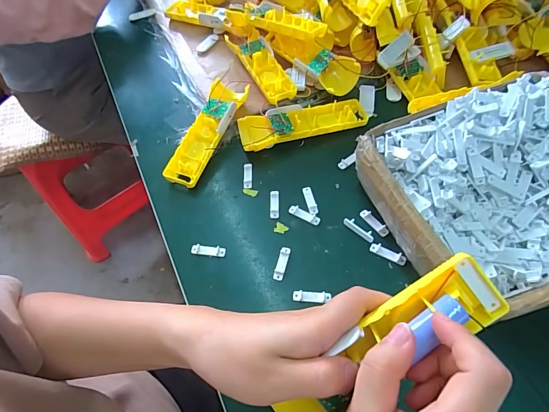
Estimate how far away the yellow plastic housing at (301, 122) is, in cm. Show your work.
Edge pixels: (239, 135), (367, 115)
Real size ≈ 16.7 cm
Apparent size = √((367 − 239)² + (135 − 115)²) = 130 px
Focal length ≈ 360 px
Depth = focal length × real size ÷ apparent size = 360 × 16.7 ÷ 130 = 46.2 cm
